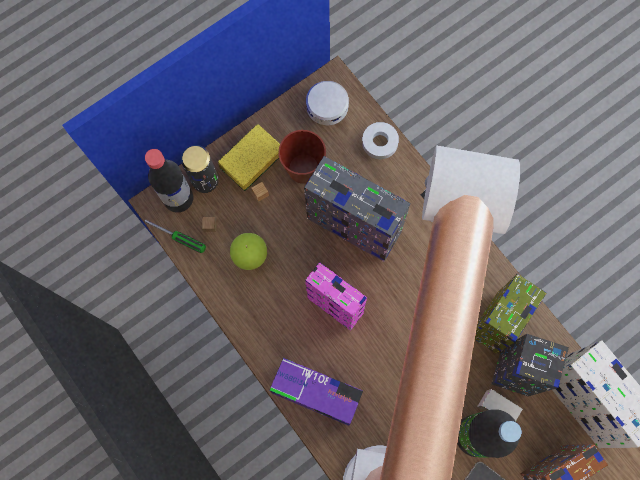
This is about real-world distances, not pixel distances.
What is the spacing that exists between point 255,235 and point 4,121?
1320mm

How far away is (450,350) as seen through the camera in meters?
0.960

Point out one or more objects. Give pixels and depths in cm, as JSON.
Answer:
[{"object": "can", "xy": [200, 168], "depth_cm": 149.3}]

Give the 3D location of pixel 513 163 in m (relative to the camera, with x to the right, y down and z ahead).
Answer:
(0.253, -0.100, 1.072)

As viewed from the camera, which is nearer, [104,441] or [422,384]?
[422,384]

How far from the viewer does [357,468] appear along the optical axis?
1278 millimetres

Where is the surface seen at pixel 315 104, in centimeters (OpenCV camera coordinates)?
(-0.9, -26.9, 162.7)

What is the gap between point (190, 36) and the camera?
100.93 inches

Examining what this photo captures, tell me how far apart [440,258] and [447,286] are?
4.2 centimetres

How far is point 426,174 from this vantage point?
5.329 ft

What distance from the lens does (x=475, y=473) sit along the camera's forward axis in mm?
1472

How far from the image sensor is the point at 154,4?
2593mm

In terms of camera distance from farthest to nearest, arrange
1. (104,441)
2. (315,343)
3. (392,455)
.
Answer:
(315,343) > (104,441) > (392,455)

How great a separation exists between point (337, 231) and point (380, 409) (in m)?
0.342

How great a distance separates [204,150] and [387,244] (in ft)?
1.234

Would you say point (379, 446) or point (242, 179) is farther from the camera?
point (242, 179)

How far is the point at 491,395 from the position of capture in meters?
1.470

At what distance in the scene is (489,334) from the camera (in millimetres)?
1436
